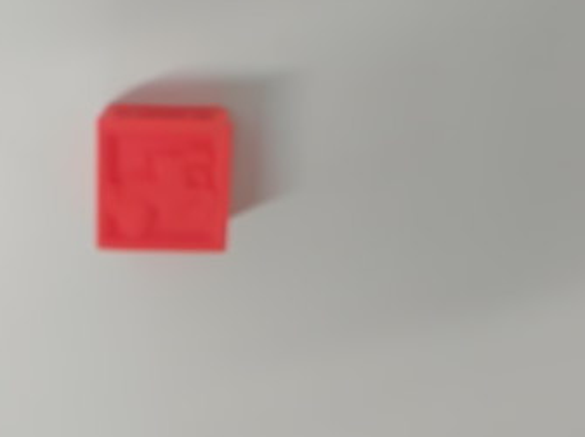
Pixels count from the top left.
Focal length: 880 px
Can you estimate how wide the red cube actually is?
a. 5.3 cm b. 0.6 cm c. 1.2 cm d. 2.5 cm
Answer: a
